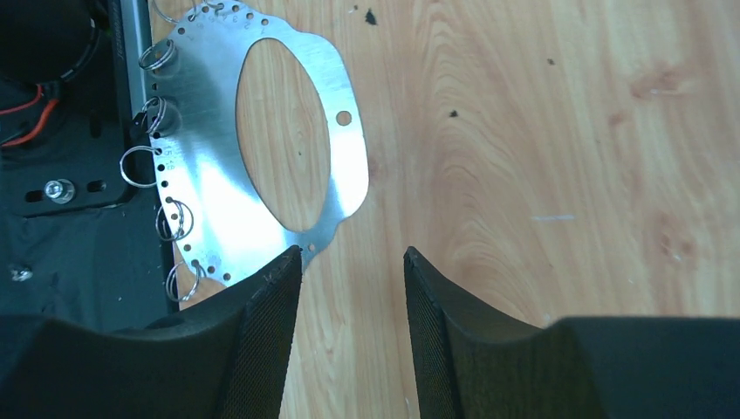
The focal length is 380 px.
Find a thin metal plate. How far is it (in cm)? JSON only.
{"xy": [237, 237], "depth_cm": 20.9}
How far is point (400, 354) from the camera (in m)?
0.201
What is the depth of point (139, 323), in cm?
20.6
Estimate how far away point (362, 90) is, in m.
0.213
